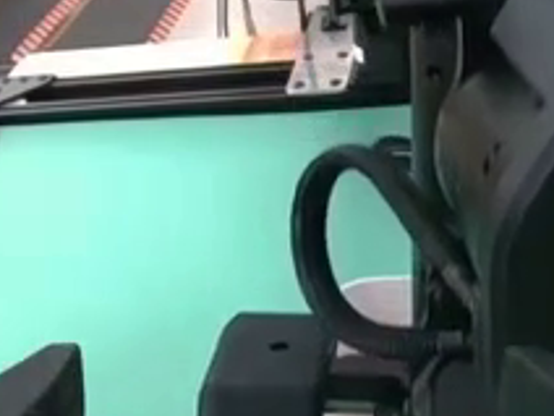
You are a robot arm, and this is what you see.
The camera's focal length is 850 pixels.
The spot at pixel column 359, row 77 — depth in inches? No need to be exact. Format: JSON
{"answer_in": 30}
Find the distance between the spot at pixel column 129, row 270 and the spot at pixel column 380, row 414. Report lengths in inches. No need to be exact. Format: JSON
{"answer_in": 14}
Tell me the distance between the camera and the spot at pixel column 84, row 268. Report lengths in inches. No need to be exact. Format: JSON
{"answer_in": 24}
